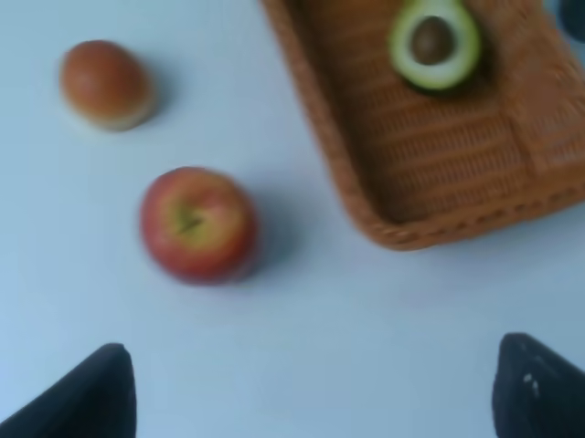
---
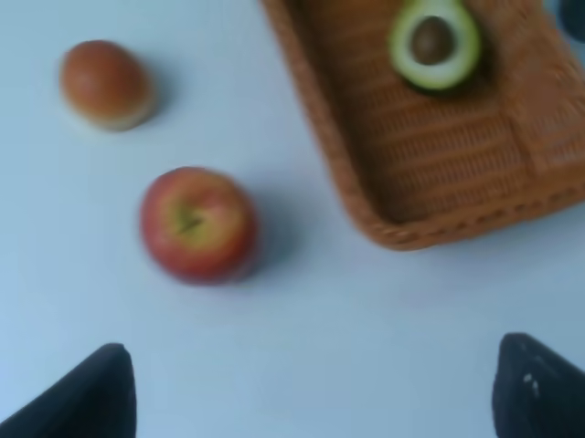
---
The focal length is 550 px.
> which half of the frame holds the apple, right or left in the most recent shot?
Left
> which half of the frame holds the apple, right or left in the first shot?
Left
